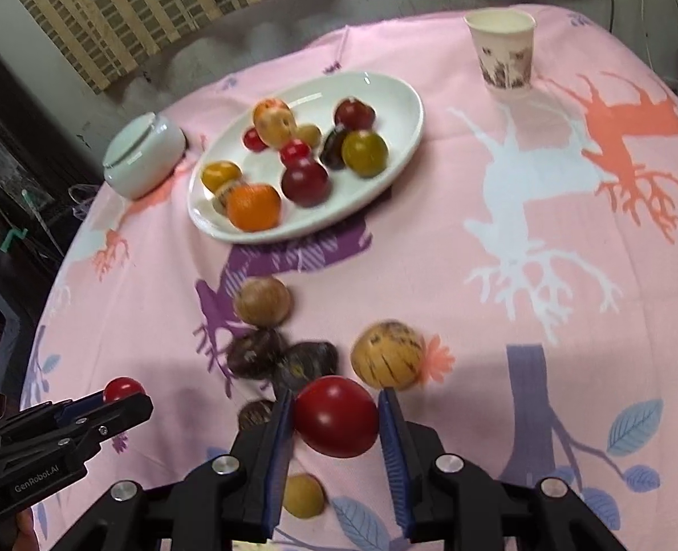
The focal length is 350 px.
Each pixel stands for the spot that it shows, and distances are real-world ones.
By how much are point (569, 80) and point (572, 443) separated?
0.365 m

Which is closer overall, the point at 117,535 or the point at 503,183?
the point at 117,535

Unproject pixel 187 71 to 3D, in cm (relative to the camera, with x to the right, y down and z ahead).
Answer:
(-50.2, -70.1, 95.6)

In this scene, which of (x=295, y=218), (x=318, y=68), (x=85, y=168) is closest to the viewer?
(x=295, y=218)

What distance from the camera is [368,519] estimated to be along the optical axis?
16.9 centimetres

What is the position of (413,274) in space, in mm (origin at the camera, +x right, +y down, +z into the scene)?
(53, -1, 244)

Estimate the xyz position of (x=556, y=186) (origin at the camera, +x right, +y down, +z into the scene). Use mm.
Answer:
(169, -74, 231)

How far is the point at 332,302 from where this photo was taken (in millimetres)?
255

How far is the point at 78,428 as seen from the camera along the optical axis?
12.8cm

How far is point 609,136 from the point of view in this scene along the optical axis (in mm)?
229

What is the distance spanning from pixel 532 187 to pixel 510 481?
21.1 cm

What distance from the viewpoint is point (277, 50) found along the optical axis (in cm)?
91.6

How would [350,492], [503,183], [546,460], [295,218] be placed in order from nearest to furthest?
1. [546,460]
2. [350,492]
3. [503,183]
4. [295,218]

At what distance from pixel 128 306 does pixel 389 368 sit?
31.1 centimetres

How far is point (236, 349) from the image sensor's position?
0.233 metres

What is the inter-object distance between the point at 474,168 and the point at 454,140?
0.143 ft

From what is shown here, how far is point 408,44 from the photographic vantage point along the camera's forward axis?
0.409 meters

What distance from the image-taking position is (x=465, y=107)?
31.5 cm

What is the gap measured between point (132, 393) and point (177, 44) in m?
1.143

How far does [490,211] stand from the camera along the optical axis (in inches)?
9.68

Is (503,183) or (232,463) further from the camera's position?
(503,183)

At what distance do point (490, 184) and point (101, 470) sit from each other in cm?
44.4

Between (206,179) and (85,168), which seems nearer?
(206,179)
